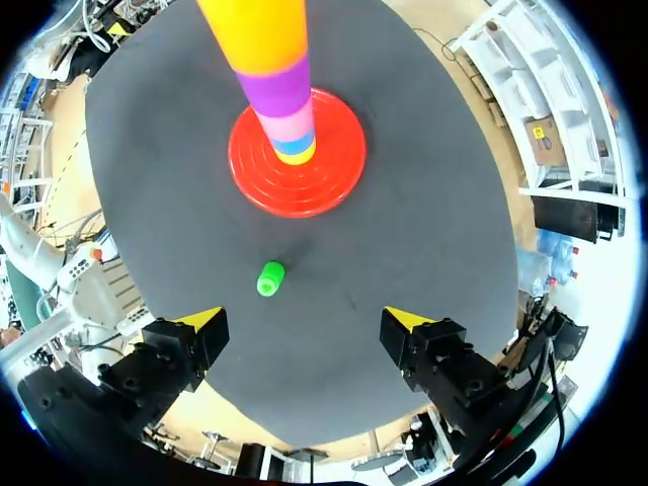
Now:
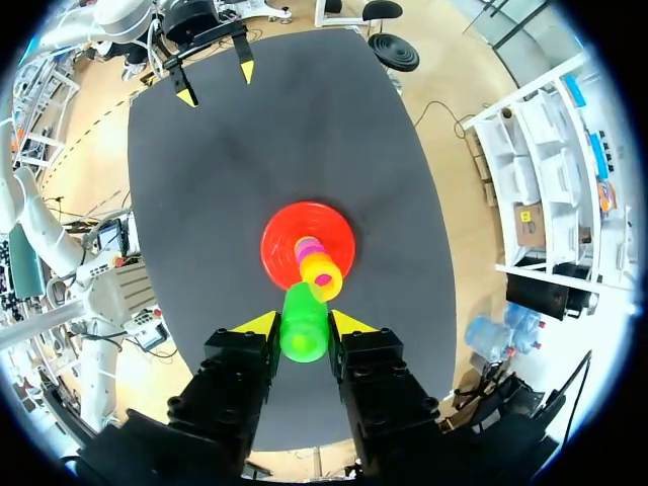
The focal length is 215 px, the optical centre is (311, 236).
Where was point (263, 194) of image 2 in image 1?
[225, 105]
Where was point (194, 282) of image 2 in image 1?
[165, 244]
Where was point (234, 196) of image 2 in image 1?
[191, 120]
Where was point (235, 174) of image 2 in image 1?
[190, 98]
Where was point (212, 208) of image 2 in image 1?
[168, 144]
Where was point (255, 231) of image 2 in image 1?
[222, 149]
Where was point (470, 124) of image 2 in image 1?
[457, 45]
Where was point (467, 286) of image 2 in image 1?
hidden
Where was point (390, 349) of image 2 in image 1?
on the gripper
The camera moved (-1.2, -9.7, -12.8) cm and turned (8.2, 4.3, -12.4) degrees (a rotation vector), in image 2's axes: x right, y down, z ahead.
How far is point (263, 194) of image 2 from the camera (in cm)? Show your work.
Match in image 1: (225, 105)
Lens distortion: too large to triangulate
Estimated depth ≈ 39.2 cm
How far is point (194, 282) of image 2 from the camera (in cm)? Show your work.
Match in image 1: (165, 244)
Lens distortion: too large to triangulate
Estimated depth ≈ 39.2 cm
